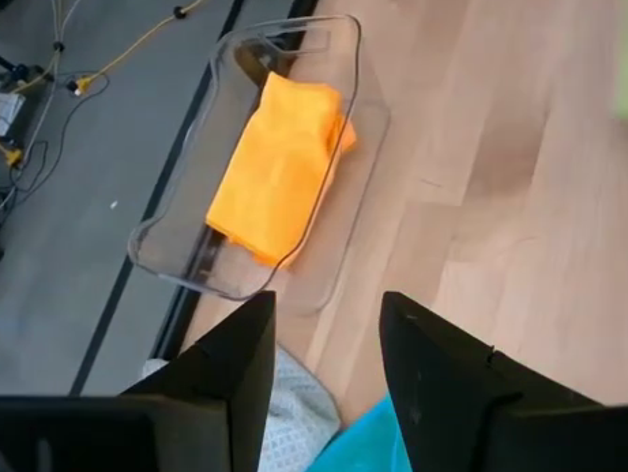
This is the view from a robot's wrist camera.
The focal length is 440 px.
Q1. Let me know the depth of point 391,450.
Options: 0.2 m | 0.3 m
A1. 0.3 m

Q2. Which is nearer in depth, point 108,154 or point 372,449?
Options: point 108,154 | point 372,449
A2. point 372,449

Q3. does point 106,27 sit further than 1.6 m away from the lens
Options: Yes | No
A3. Yes

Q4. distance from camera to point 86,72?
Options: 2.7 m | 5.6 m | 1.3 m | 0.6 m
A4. 2.7 m

